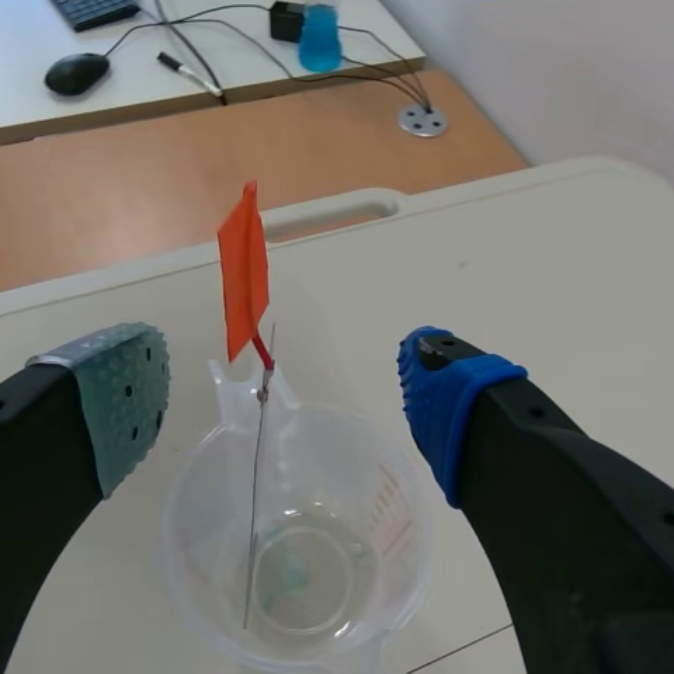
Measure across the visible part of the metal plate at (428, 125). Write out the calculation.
True size ≈ 7.4 cm
Opposite edges: (398, 115), (447, 127)
Apparent size = sqrt((447 - 398)^2 + (127 - 115)^2) = 50 px
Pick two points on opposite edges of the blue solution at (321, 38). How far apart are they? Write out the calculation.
True size ≈ 5.7 cm
Opposite edges: (301, 38), (339, 38)
Apparent size = 339 - 301 = 38 px
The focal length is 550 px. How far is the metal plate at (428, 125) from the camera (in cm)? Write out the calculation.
Depth = focal length * true size / apparent size = 550 * 7.4 / 50 = 81.4 cm
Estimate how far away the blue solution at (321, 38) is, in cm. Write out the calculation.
Depth = focal length * true size / apparent size = 550 * 5.7 / 38 = 82.5 cm
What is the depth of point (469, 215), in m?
0.398
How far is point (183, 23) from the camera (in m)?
0.891
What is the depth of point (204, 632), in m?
0.169
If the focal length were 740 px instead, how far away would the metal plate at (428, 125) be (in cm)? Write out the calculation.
Depth = focal length * true size / apparent size = 740 * 7.4 / 50 = 109.5 cm
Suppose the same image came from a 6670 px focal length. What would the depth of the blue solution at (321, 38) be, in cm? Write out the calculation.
Depth = focal length * true size / apparent size = 6670 * 5.7 / 38 = 1000.5 cm
